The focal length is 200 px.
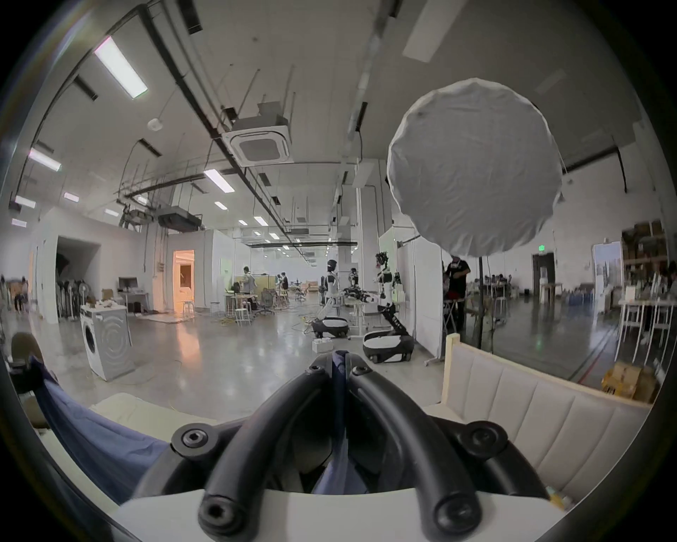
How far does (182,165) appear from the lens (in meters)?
4.75

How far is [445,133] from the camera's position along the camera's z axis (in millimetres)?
583

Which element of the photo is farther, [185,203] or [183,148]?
[185,203]

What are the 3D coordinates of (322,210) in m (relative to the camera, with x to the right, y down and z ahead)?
(-0.662, -2.467, 7.887)

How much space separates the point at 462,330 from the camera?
3.37 meters

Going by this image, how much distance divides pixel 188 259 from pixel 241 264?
208.2cm

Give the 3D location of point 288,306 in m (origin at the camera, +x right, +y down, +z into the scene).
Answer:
(-1.712, 1.209, 6.580)

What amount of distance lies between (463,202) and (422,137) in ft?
1.08

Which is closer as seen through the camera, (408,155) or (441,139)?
(441,139)

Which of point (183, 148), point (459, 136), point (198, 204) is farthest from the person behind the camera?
point (198, 204)

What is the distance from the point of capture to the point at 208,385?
1768 mm

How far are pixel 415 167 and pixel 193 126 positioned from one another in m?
6.02

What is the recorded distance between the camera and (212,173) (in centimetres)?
335.6

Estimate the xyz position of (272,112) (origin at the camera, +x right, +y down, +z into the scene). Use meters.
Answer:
(-1.619, -3.861, 3.678)

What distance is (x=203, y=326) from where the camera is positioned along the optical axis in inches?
169.64

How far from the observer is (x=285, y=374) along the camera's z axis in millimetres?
2319

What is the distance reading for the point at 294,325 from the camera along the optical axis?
4949mm

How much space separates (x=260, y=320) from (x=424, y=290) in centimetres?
461.4

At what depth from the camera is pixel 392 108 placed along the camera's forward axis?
365.6 cm

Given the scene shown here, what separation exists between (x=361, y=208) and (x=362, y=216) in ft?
0.93

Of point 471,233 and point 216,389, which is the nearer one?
point 471,233

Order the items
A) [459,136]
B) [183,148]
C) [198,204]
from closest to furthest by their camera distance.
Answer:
1. [459,136]
2. [183,148]
3. [198,204]

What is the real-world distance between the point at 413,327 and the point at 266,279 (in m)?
4.89
